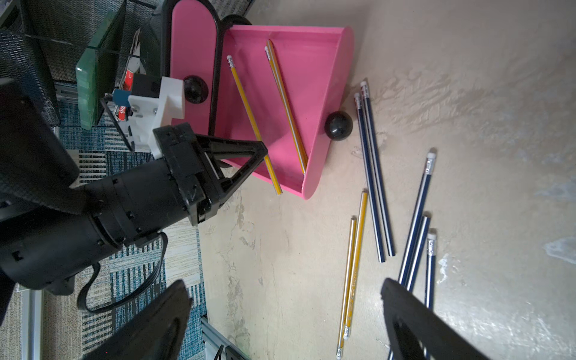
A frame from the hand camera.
Would moving the gripper 30 centimeters in its pointing direction leave it still before the black knob seen at (x=195, y=85)?
Nope
What distance lies between the thin yellow wooden pencil seen at (x=364, y=194) and the tips of the gripper in cm?
18.5 centimeters
Relative to the hand, does the black knob seen at (x=195, y=85) fall on the left or right?
Left
